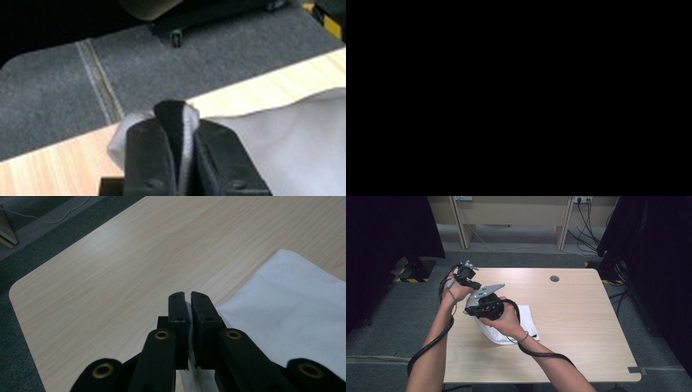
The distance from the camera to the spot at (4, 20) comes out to 1.2 m.
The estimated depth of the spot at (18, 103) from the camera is 1.3 m.
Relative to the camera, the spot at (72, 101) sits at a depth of 1.3 m.
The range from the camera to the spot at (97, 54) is 1.5 m.
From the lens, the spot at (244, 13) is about 1.6 m away.
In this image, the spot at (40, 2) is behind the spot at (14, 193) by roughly 0.9 m.
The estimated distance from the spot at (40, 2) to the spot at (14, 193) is 1.0 m.
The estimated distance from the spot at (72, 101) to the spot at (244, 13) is 0.7 m.
